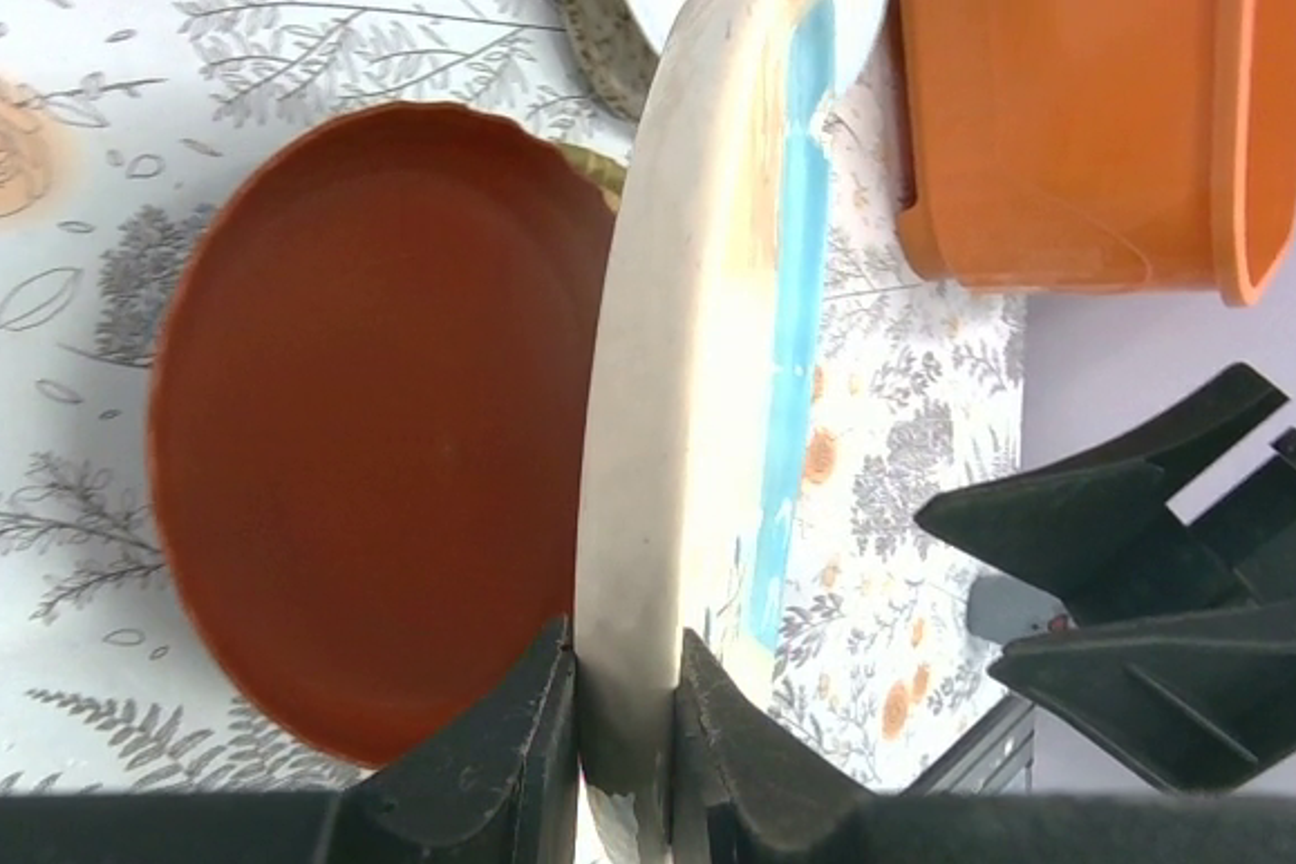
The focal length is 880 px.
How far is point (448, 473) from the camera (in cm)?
24.8
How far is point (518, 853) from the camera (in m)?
0.061
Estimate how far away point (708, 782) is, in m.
0.083
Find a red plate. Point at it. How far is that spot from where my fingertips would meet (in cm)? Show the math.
Where the fingertips would meet: at (623, 642), depth ≈ 14.9 cm
Red plate: at (372, 372), depth ≈ 22.5 cm
Ahead = object depth − fingertip depth = 22.5 − 14.9 = 7.6 cm
Right of the fingertips ≈ -6.5 cm
Down from the fingertips ≈ -6.0 cm
Total distance = √(ahead² + right² + down²) = √(7.6² + (-6.5)² + (-6.0)²) = 11.7 cm
